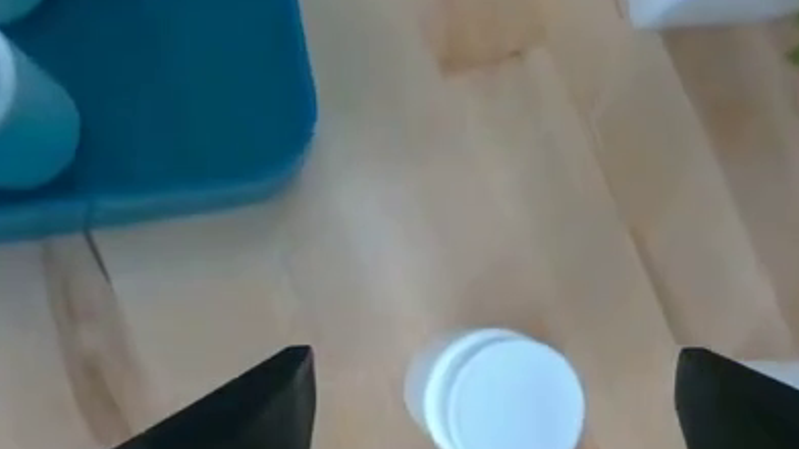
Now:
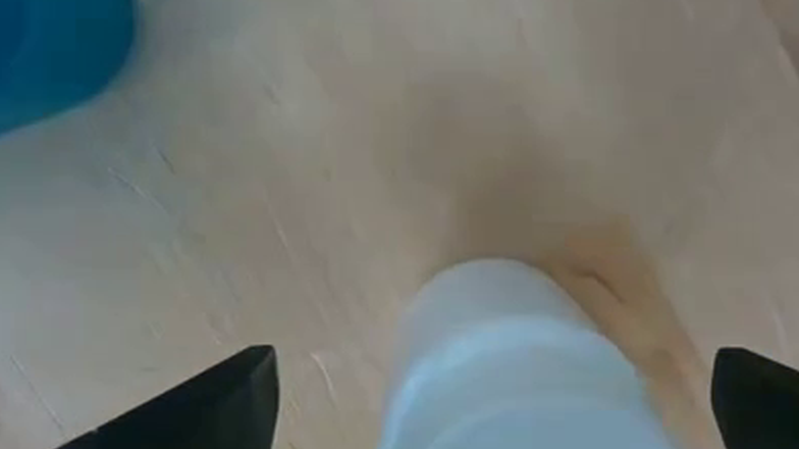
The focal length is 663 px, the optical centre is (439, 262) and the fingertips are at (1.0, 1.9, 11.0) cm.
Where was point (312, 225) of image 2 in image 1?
[375, 296]
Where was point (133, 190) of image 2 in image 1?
[271, 260]
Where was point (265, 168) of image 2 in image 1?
[354, 260]
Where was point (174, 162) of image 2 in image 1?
[301, 248]
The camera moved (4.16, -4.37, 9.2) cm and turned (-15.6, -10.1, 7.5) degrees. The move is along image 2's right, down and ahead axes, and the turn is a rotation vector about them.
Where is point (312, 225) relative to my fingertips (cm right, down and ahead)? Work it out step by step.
Same point in image 1: (375, 296)
Lens distortion: small
Corrected for the turn = (375, 296) rotated by (15.6, 10.1, -7.5) degrees = (485, 114)
Parallax in x = 485 − 312 = 173 px
Pixels from centre = 485 − 439 = 46 px
Depth = (focal length × move right − pixels from centre × move ahead) ÷ parallax = (663 × 4.16 − 46 × 9.2) ÷ 173 = (2758.08 − 423.2) ÷ 173 = 2334.88 ÷ 173 = 13.5 cm
Right of the camera = (x − centre x) × depth ÷ focal length = (312 − 439) × 13.5 ÷ 663 = -2.6 cm
Down from the camera = (y − centre y) × depth ÷ focal length = (225 − 262) × 13.5 ÷ 663 = -0.8 cm
Offset = (right, down, depth) − fingertips = (-2.6, -0.8, 13.5) − (1.0, 1.9, 11.0) = (-3.6, -2.7, 2.5) cm
Between the fingers? no
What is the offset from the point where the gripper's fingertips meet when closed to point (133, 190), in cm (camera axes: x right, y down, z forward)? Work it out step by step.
Same point in image 1: (271, 260)
Lens distortion: small
Corrected for the turn = (271, 260) rotated by (15.6, 10.1, -7.5) degrees = (377, 92)
Parallax in x = 377 − 133 = 244 px
Pixels from centre = 377 − 439 = -62 px
Depth = (focal length × move right − pixels from centre × move ahead) ÷ parallax = (663 × 4.16 − (-62) × 9.2) ÷ 244 = (2758.08 − (-570.4)) ÷ 244 = 3328.48 ÷ 244 = 13.6 cm
Right of the camera = (x − centre x) × depth ÷ focal length = (133 − 439) × 13.6 ÷ 663 = -6.3 cm
Down from the camera = (y − centre y) × depth ÷ focal length = (190 − 262) × 13.6 ÷ 663 = -1.5 cm
Offset = (right, down, depth) − fingertips = (-6.3, -1.5, 13.6) − (1.0, 1.9, 11.0) = (-7.3, -3.4, 2.6) cm
Between the fingers? no
